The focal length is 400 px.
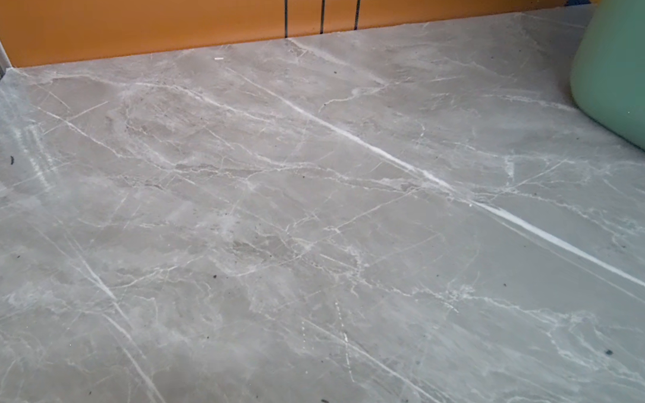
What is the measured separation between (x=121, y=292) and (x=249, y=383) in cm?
9.2

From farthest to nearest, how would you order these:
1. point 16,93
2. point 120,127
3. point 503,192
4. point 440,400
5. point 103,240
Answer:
point 16,93 > point 120,127 > point 503,192 > point 103,240 > point 440,400

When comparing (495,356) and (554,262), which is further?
(554,262)

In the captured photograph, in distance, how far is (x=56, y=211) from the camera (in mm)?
248

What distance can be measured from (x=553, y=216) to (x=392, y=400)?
14.7cm

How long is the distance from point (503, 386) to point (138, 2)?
1.434 feet

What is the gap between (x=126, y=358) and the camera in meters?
0.183

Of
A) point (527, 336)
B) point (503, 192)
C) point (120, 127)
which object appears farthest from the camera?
point (120, 127)

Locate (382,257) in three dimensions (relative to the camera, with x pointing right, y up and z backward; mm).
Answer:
(31, -30, -239)

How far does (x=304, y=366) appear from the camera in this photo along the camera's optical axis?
190 mm

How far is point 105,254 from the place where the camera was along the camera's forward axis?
0.744 feet

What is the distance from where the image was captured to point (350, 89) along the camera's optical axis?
35.6 cm

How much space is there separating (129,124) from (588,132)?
1.089 feet

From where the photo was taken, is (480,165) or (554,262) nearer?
(554,262)

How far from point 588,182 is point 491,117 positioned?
0.243 ft

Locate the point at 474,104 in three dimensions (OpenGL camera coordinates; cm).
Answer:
(10.6, 6.5, -34.3)

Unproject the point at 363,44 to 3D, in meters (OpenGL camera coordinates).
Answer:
(0.032, 0.134, -0.409)

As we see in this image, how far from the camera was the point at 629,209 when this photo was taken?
10.77 inches

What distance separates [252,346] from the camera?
0.640 ft

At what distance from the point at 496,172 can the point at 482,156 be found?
1.6 centimetres

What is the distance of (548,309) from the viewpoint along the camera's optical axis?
0.736 ft

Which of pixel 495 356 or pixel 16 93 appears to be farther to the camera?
pixel 16 93

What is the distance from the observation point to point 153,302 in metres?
0.206
